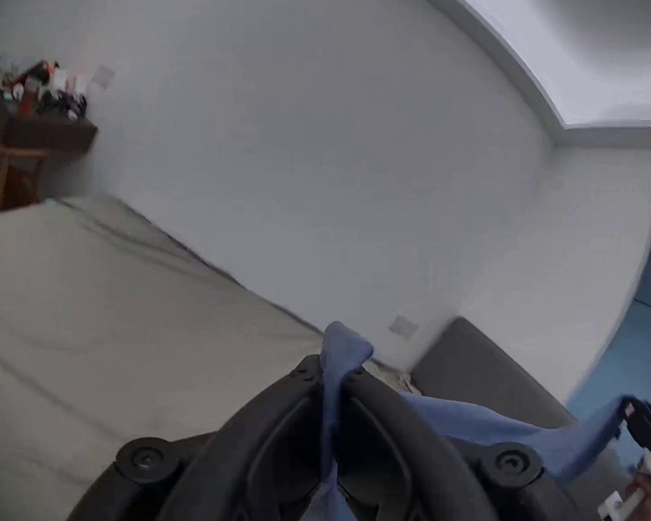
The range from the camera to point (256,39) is 0.861 m.
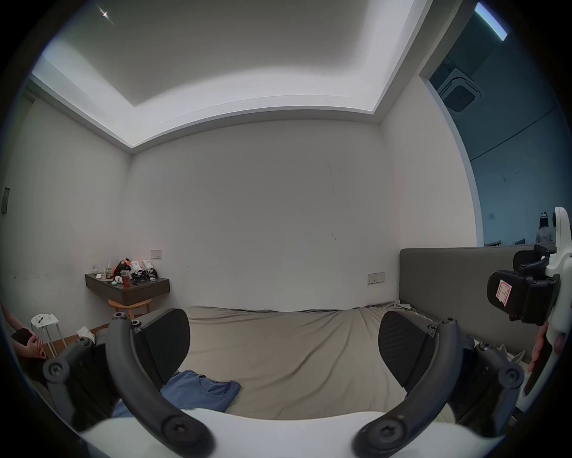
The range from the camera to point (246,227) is 1.431 m.
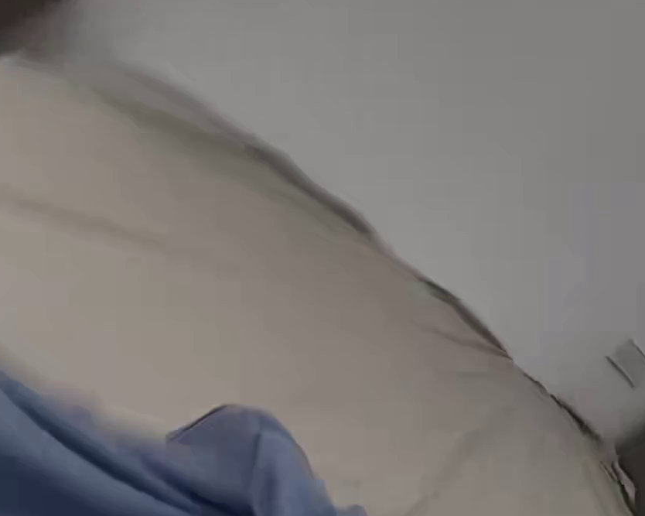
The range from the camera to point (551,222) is 1.040 m.
